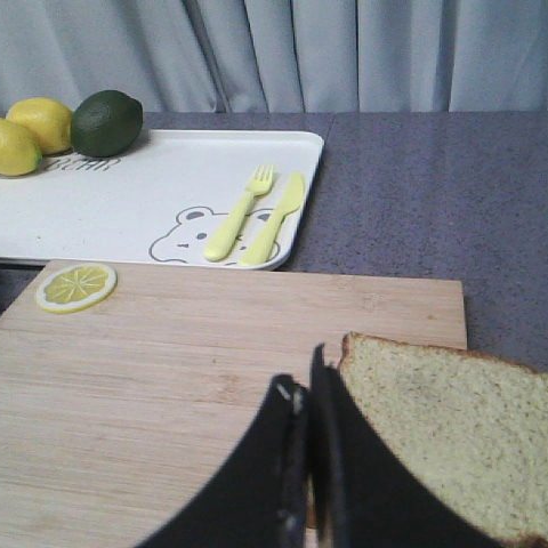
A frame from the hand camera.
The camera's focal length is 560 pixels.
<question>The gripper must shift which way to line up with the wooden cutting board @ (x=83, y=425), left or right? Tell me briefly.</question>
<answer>Left, no doubt.</answer>
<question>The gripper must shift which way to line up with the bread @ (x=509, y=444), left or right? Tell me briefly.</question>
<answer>Right, no doubt.</answer>
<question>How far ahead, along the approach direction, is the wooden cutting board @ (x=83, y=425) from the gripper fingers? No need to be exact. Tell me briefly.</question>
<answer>Estimated 7 inches.</answer>
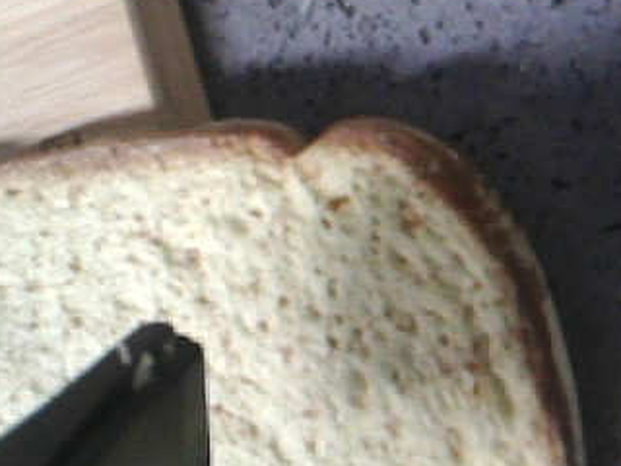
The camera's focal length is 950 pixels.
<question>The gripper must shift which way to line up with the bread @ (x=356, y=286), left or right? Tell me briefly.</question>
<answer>Left, no doubt.</answer>
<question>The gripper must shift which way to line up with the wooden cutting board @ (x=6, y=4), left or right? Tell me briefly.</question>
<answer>Left, no doubt.</answer>
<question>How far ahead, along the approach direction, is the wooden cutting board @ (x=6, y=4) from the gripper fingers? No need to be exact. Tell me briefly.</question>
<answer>Estimated 3 inches.</answer>
